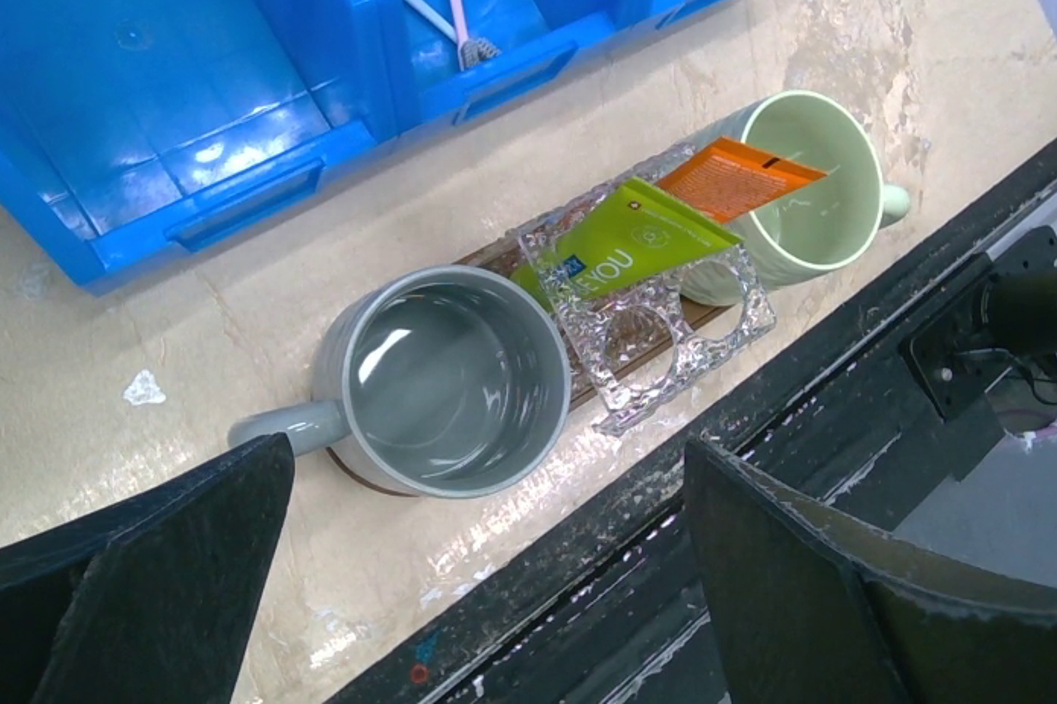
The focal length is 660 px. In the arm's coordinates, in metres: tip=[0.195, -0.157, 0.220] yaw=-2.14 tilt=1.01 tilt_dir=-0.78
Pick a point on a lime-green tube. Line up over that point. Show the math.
Lime-green tube: at (641, 233)
Where the gripper would land: (383, 440)
Offset right in the image ≈ 0.071 m
Offset up in the image ≈ 0.074 m
Image right, in the arm's axes = (cos(yaw), sin(yaw)) = (cos(-2.14), sin(-2.14)) = (-0.539, -0.842)
Image up, in the arm's axes = (-sin(yaw), cos(yaw)) = (0.842, -0.539)
Move = offset right · image right + offset up · image up = 0.071 · (-0.539, -0.842) + 0.074 · (0.842, -0.539) = (0.024, -0.100) m
Goal = tip + move = (0.195, -0.157) + (0.024, -0.100) = (0.219, -0.257) m
Length of the move = √(0.024² + (-0.100)²) = 0.103 m
Lined up already (within 0.02 m)? 0.103 ≥ 0.02, so no
